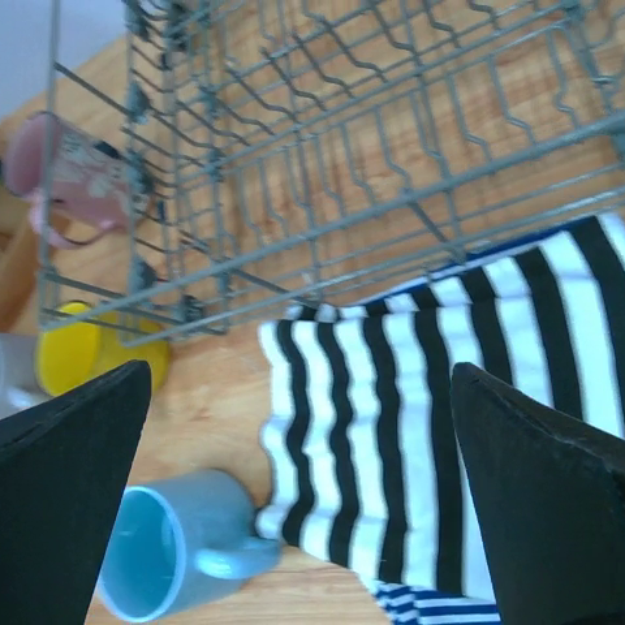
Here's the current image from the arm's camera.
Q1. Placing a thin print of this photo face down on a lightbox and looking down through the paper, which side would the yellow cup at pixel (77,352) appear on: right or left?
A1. Right

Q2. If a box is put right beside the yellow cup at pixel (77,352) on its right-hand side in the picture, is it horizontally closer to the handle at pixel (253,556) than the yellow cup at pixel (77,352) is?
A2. Yes

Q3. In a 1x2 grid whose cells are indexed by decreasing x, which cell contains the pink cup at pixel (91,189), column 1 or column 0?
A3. Column 1

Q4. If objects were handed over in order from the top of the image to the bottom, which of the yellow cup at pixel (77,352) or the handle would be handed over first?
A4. The yellow cup

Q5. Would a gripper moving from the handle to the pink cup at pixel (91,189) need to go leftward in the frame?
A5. Yes

